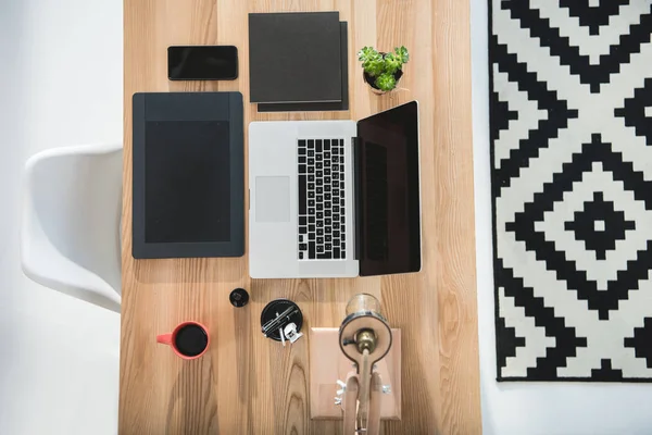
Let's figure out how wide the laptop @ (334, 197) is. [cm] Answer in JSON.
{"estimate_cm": 37.4}
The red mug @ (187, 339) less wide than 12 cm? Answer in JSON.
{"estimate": true}
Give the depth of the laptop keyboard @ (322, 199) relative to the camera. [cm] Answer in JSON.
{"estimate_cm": 146.7}
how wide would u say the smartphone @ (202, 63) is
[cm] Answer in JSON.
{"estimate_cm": 7.8}
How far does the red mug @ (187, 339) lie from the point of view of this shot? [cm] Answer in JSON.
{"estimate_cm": 141.8}
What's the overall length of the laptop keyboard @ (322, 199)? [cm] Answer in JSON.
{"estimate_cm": 26.9}
